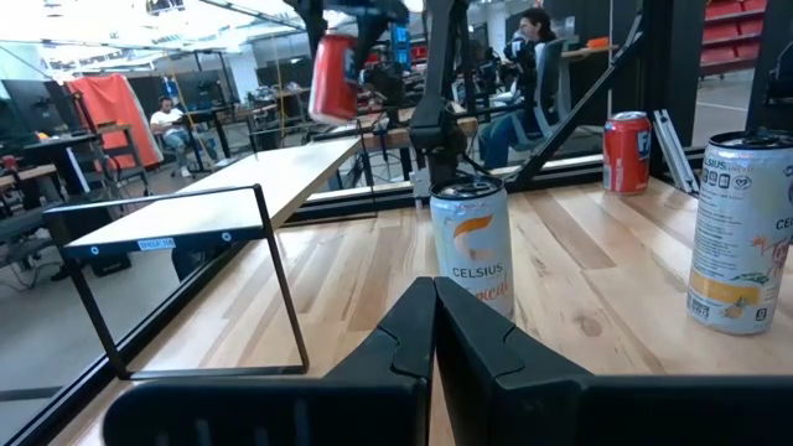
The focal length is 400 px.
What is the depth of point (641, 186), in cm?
64.6
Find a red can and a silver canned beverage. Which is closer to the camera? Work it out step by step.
Red can: at (628, 128), depth ≈ 62.2 cm
Silver canned beverage: at (468, 198), depth ≈ 28.2 cm
Comparison: 28.2 < 62.2
Closer: silver canned beverage
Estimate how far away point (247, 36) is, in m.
3.88
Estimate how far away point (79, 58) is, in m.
3.89
